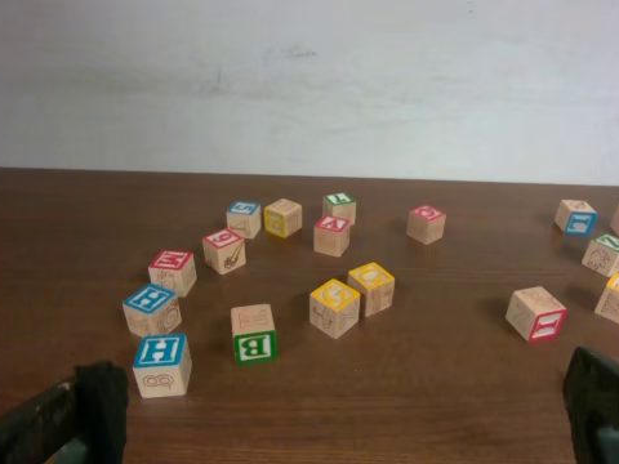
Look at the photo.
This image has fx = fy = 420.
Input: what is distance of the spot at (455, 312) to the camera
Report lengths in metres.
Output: 0.36 metres.
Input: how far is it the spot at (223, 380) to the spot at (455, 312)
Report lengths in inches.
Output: 8 inches.
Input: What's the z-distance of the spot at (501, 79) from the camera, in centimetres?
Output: 54 centimetres.
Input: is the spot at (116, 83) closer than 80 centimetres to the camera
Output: Yes.
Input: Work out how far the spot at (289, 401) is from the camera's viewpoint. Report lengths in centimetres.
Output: 29 centimetres.
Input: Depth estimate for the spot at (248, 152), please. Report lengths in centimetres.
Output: 61 centimetres.
